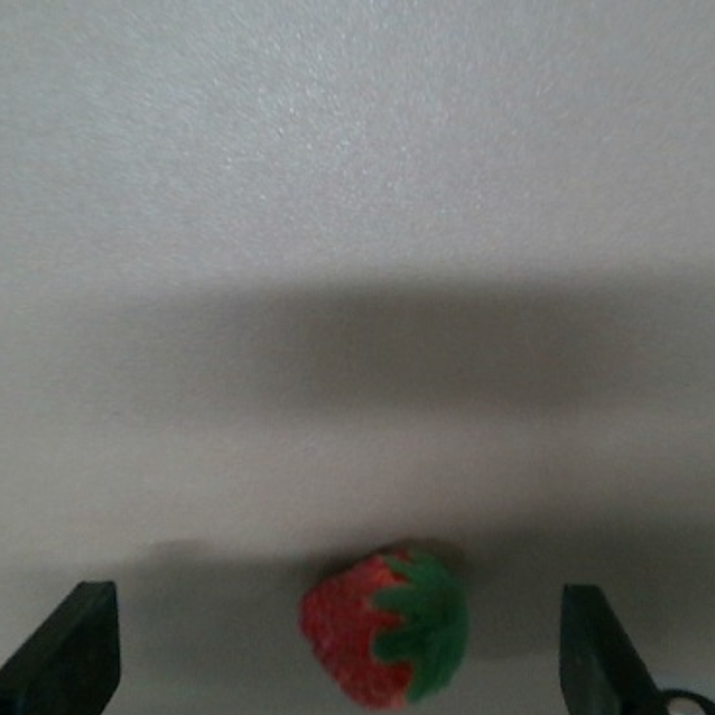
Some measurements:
the strawberry near column 385, row 623 - width	32 mm.
